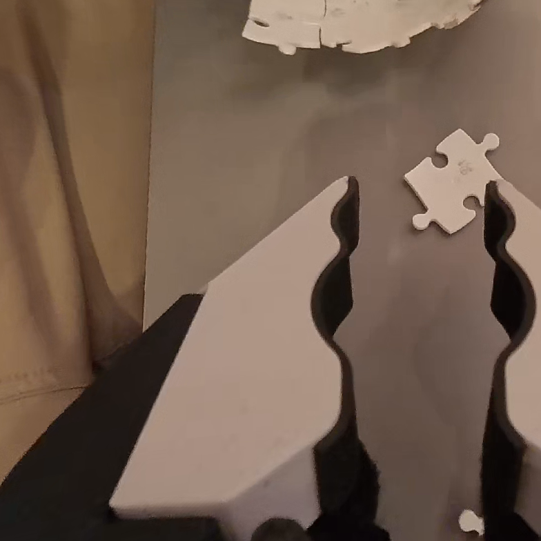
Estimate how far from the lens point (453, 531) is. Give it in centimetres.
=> Roughly 16.2 centimetres
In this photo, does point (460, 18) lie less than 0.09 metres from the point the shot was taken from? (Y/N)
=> N
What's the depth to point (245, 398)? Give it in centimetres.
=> Roughly 8.0 centimetres
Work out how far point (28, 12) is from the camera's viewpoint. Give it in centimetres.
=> Roughly 27.1 centimetres
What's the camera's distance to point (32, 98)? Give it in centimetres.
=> Roughly 26.7 centimetres
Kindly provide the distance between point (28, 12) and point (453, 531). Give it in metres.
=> Roughly 0.267 metres
